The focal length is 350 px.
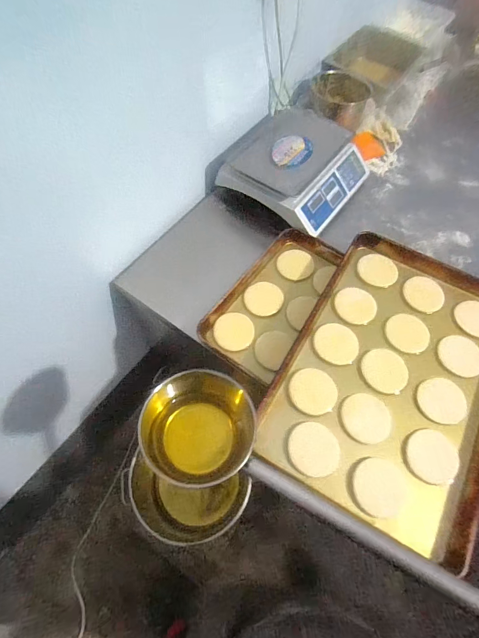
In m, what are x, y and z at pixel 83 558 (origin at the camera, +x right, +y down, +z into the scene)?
(-0.573, 0.884, 1.297)

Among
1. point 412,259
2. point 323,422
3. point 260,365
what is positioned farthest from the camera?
point 412,259

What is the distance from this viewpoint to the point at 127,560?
4.333 feet

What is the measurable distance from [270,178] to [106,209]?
0.440m

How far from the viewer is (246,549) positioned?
127.6 cm

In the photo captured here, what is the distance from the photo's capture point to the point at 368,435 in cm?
67.4

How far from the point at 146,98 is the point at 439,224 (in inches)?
33.59

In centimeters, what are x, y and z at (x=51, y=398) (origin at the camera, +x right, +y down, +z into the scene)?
(-54.4, 23.1, 101.9)

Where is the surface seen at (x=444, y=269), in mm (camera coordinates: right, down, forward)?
(492, -120, 846)

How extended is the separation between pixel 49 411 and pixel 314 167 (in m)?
1.026

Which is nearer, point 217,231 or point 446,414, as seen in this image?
point 446,414

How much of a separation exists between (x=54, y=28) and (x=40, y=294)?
56.5 cm

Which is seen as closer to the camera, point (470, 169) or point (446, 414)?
point (446, 414)

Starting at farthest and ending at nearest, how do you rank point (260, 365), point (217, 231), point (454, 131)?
point (454, 131) → point (217, 231) → point (260, 365)

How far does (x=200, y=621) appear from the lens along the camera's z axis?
124.1 cm

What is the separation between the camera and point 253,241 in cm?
111.9

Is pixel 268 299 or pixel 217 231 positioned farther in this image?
pixel 217 231

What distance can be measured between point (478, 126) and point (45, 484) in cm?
205.8

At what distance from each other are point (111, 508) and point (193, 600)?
44.6 cm

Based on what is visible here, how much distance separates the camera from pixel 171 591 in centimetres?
129.6

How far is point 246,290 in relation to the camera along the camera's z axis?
0.859 m

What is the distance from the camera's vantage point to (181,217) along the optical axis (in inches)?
41.14

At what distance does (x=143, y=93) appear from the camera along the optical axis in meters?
0.832
